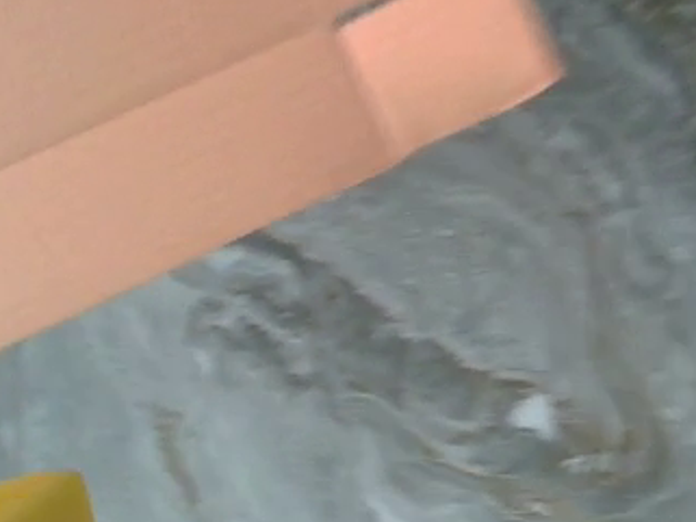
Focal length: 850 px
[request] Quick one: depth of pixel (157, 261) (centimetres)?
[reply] 21.2 cm.
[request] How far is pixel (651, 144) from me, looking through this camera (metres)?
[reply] 0.371 m.
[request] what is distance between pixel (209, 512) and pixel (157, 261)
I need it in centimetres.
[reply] 25.7 cm.
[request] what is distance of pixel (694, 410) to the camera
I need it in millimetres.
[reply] 318 mm.
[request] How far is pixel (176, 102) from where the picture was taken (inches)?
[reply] 8.0 in.
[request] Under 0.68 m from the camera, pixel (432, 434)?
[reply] Yes.
